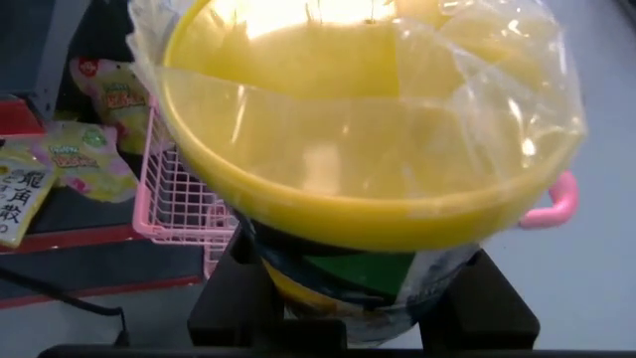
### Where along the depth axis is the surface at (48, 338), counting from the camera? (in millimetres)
970

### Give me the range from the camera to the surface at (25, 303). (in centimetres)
98.2

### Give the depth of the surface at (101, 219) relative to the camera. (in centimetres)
68.2

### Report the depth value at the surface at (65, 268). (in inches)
38.9

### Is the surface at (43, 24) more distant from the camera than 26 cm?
yes

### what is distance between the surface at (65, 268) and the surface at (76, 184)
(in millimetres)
518

